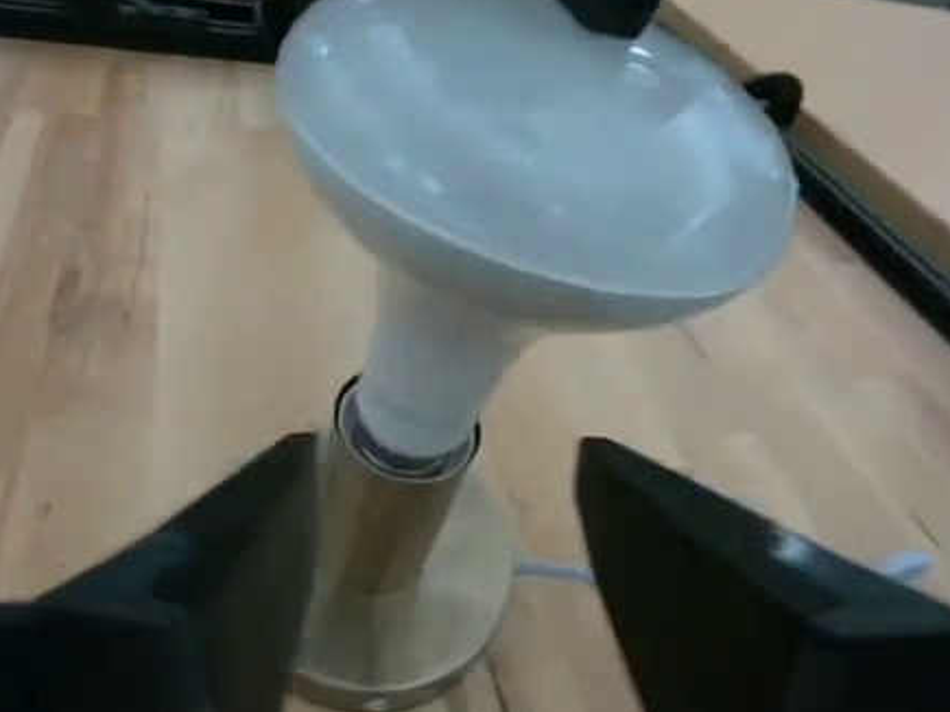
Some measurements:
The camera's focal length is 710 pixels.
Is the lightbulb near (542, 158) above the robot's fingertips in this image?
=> yes
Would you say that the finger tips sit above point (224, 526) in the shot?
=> yes
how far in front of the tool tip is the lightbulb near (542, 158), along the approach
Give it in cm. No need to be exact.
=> 1 cm
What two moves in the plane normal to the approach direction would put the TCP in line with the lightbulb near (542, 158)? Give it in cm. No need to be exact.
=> 1 cm to the right and 4 cm up
